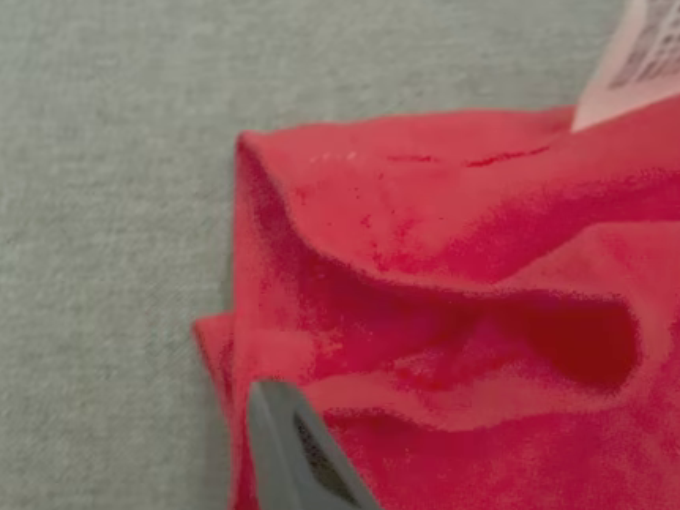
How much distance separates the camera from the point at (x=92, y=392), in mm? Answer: Approximately 132 millimeters
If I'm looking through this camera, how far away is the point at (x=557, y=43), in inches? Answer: Approximately 7.6 inches
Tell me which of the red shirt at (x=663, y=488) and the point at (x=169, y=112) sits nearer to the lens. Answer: The red shirt at (x=663, y=488)
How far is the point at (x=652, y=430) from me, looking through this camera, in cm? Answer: Approximately 14.0 centimeters
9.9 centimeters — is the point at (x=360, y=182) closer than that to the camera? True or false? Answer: False
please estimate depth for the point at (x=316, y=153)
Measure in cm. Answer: Approximately 15.9 centimeters
